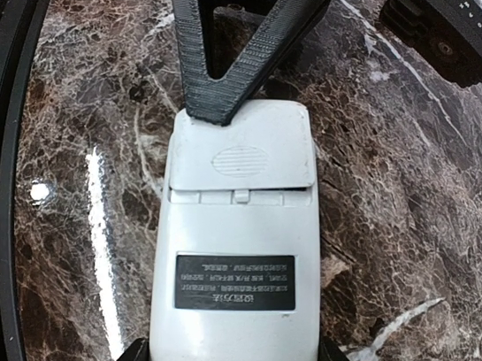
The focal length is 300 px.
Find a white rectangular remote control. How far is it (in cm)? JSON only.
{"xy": [235, 316], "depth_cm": 8.5}
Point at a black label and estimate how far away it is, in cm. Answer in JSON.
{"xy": [237, 283], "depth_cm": 8.8}
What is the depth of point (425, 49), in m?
0.104
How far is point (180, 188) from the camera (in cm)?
9.8
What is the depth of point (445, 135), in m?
0.144
